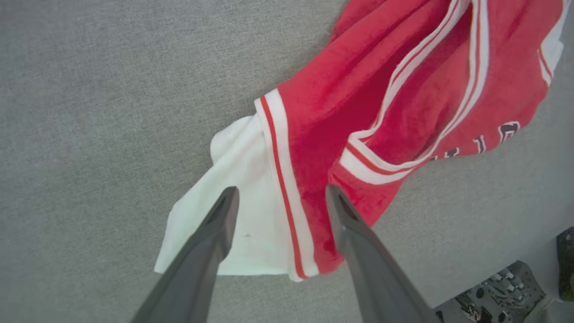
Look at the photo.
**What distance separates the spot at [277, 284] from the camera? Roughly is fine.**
~175mm.

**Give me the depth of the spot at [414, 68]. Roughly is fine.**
~166mm.

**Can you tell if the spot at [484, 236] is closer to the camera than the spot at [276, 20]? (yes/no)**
No.

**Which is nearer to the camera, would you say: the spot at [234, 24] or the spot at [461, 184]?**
The spot at [234, 24].

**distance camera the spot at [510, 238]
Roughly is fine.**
~222mm.

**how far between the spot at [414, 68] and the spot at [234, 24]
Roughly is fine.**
~145mm.

